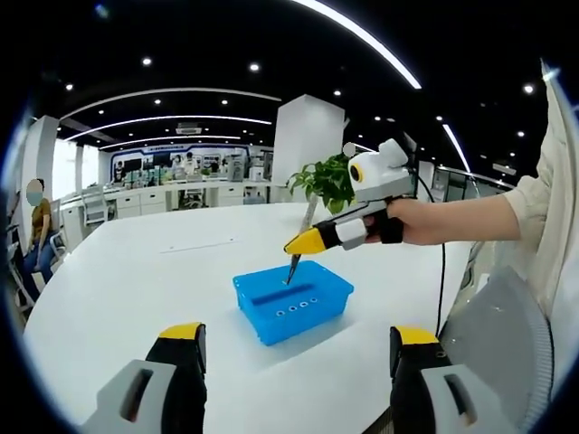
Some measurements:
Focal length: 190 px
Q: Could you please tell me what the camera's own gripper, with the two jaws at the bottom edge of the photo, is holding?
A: Nothing
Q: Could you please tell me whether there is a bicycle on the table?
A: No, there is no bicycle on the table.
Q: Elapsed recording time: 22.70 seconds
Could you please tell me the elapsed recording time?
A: The elapsed recording time is 22.70 seconds.
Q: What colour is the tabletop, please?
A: White
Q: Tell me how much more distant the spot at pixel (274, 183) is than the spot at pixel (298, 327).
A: 2.809 m
